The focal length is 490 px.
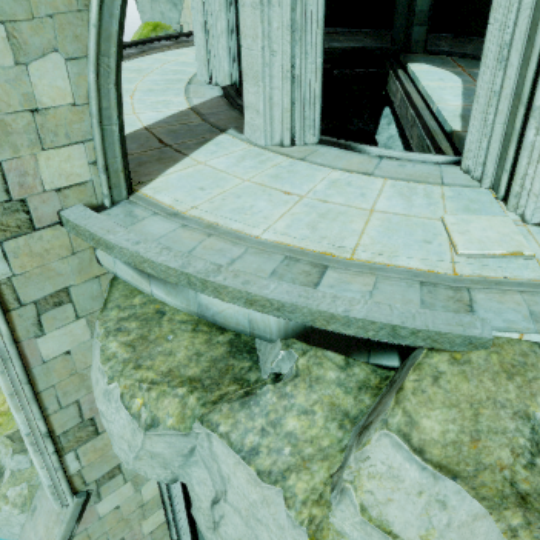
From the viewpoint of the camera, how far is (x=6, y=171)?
16.5 ft

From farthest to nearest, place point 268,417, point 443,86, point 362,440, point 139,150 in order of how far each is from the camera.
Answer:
point 443,86, point 139,150, point 268,417, point 362,440

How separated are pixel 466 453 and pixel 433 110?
804cm

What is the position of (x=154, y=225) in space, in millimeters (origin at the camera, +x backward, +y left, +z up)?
(-5413, 1190, 492)

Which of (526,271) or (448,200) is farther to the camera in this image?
(448,200)

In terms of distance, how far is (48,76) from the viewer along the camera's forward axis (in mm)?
4848

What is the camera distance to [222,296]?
14.6ft

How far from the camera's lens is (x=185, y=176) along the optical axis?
642 cm

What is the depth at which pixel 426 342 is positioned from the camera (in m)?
3.87

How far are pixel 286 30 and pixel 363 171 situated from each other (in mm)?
2107

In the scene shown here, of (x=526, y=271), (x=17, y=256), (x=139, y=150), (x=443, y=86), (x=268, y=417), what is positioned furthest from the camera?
(x=443, y=86)

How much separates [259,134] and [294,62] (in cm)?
116

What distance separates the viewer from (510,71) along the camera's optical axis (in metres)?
5.18

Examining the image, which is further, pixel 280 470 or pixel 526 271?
pixel 526 271

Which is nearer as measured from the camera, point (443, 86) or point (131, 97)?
point (131, 97)

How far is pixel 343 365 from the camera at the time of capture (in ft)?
14.8

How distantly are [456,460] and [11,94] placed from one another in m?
4.81

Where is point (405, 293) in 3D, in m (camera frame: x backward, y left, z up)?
(-4.33, -1.23, -0.20)

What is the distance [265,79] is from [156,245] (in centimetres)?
317

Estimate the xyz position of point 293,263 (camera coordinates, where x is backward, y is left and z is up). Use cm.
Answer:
(-476, -24, 7)

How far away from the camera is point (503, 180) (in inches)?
220

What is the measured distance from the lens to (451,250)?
4.88 meters

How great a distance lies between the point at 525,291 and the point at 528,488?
76.1 inches
